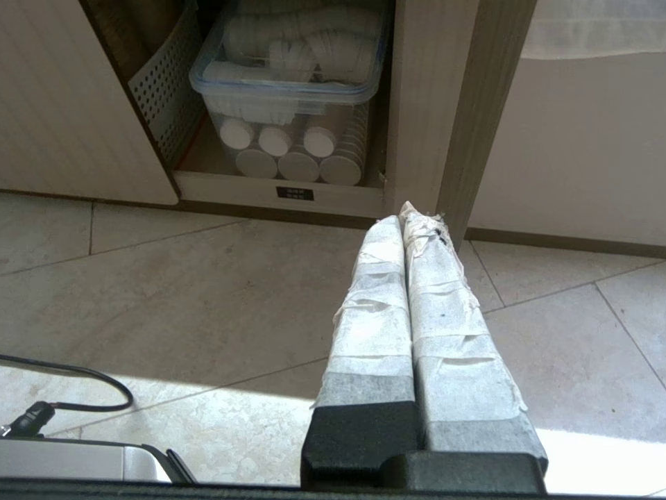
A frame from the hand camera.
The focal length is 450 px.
### How far is point (148, 314) from me, looking through this camera? Measure in cm. Digits only.
83.1

### Identify the one closer to the camera: point (241, 235) or point (658, 463).
point (658, 463)

### distance camera point (379, 21)
Measure in cm. Digits only.
82.1

### Estimate the camera's range to point (553, 425). Measure in cm. Digits only.
67.4

### How far does point (274, 128) lie from the point of view of this shot? Measure in cm. Digits only.
78.8

